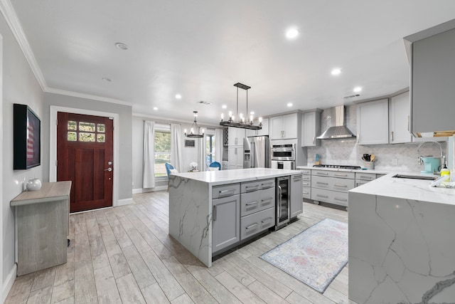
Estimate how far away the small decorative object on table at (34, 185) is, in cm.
235.4
